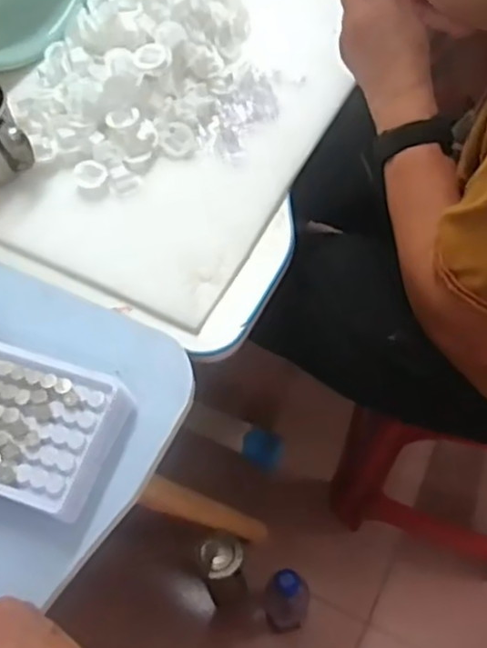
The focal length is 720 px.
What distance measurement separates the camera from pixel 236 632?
111.6 centimetres

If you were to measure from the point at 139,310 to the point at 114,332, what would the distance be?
80mm

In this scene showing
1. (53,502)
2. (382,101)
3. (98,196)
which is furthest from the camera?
(98,196)

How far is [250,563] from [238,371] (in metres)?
0.31

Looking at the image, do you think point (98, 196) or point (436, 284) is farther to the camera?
point (98, 196)

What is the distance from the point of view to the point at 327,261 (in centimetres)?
71.3

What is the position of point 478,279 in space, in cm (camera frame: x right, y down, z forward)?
(16.9, -3.2, 51.3)

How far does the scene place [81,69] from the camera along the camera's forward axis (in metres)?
0.72

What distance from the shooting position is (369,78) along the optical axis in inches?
24.67

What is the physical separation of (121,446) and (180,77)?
40.8cm

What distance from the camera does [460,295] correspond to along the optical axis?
530 millimetres

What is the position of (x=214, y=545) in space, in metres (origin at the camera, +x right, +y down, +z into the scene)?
(-0.039, 0.300, 0.982)

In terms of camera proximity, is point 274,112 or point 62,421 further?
point 274,112

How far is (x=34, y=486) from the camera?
0.47 m

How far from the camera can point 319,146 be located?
0.71 metres

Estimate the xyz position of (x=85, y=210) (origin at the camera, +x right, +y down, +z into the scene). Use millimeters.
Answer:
(-150, -109, 688)

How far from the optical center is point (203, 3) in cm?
76.3

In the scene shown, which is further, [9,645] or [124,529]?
[124,529]

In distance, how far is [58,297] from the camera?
1.929 feet

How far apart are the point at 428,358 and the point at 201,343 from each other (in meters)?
0.23

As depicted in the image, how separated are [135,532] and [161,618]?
13.6 centimetres

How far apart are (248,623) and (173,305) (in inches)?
26.60

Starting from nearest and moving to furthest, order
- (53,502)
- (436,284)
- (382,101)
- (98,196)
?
(53,502), (436,284), (382,101), (98,196)
